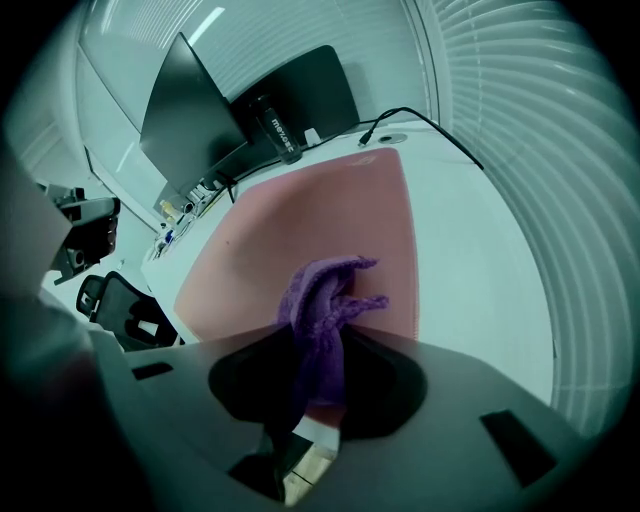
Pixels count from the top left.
Of the two, the cloth seen at (323,320) and the surface at (396,171), which is closest to the camera? Reply in plain English.
=> It looks like the cloth seen at (323,320) is nearer.
What's the 3D distance the cloth seen at (323,320) to the surface at (396,171) in inches? Reply in plain English.
=> 9.1 in or so.
Does the camera see the surface at (395,224) from a shorter distance than the surface at (393,297)?
=> no
